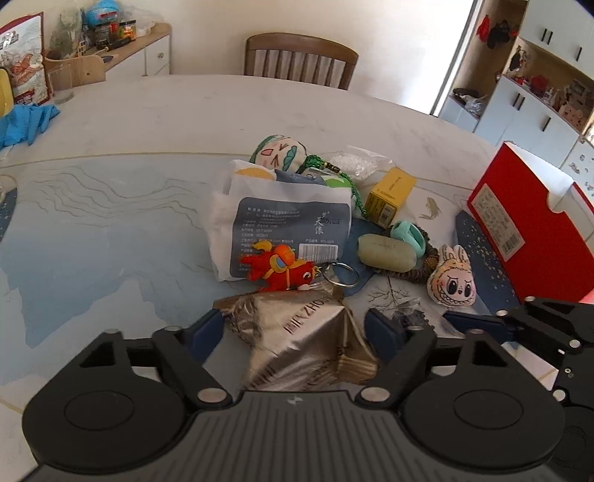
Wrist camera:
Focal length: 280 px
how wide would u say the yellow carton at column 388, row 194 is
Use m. 0.031 m
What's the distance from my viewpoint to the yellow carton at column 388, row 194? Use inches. 9.8 in
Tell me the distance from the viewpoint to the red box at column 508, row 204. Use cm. 26.1 cm
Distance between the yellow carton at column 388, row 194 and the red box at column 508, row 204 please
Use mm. 171 mm
